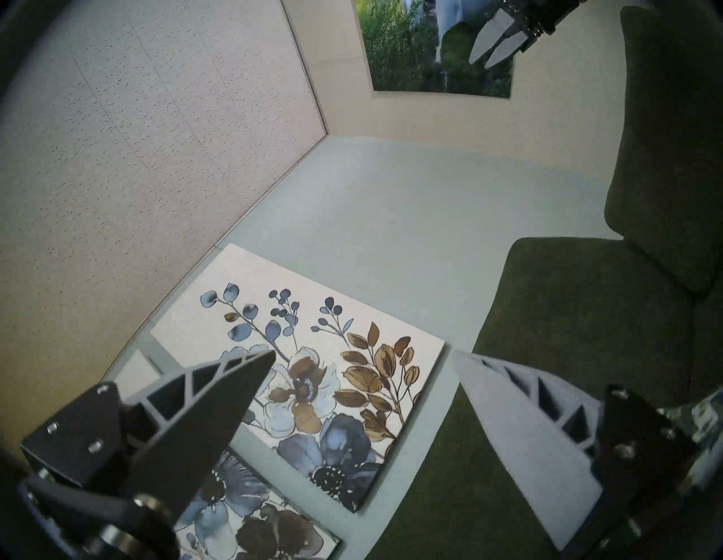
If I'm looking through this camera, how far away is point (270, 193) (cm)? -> 175 cm
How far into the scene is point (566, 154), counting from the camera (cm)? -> 126 cm
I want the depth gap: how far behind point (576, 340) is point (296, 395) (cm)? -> 46 cm
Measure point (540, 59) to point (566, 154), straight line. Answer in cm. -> 50 cm
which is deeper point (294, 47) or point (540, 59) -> point (294, 47)
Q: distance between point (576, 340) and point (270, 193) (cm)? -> 176 cm
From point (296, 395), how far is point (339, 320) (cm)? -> 32 cm
